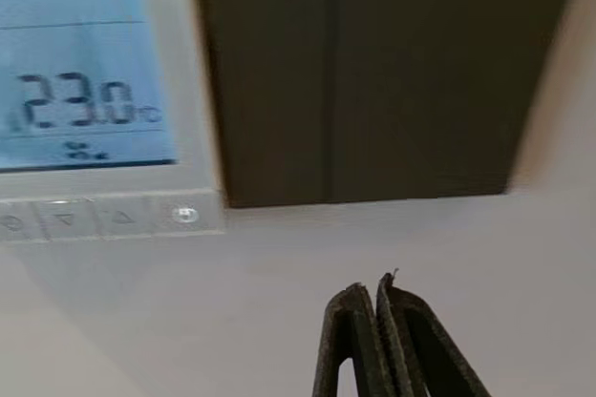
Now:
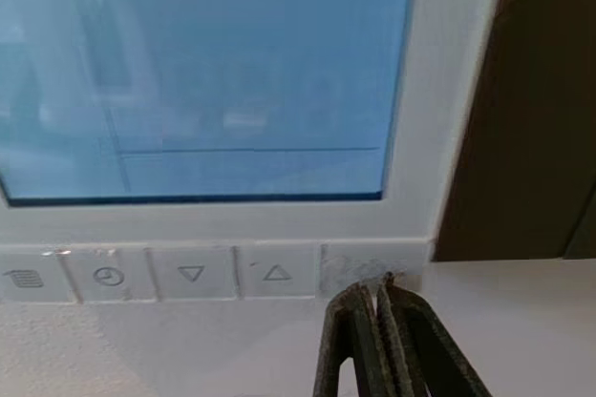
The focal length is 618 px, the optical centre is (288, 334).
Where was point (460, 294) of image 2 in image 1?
[279, 232]
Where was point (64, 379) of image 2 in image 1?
[3, 311]
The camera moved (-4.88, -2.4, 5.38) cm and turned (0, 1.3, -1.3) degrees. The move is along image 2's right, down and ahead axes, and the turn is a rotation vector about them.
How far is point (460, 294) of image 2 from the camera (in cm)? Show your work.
In image 1: (279, 232)
Lens distortion: small
Without the rotation = (279, 232) rotated by (0, -1.3, 1.3) degrees = (267, 232)
Disparity in x = 267 - 460 = -193 px
Pixels from centre = 267 - 288 = -21 px
Depth = (focal length * move right - pixels from centre * move ahead) / disparity = (618 * (-4.88) - (-21) * 5.38) / (-193) = (-3015.84 - (-112.98)) / (-193) = -2902.86 / (-193) = 15.0 cm
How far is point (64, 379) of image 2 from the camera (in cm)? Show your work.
In image 1: (3, 311)
Lens distortion: small
Without the rotation = (3, 311) rotated by (0, -1.3, 1.3) degrees = (-14, 304)
Disparity in x = -14 - 64 = -78 px
Pixels from centre = -14 - 288 = -302 px
Depth = (focal length * move right - pixels from centre * move ahead) / disparity = (618 * (-4.88) - (-302) * 5.38) / (-78) = (-3015.84 - (-1624.76)) / (-78) = -1391.08 / (-78) = 17.8 cm
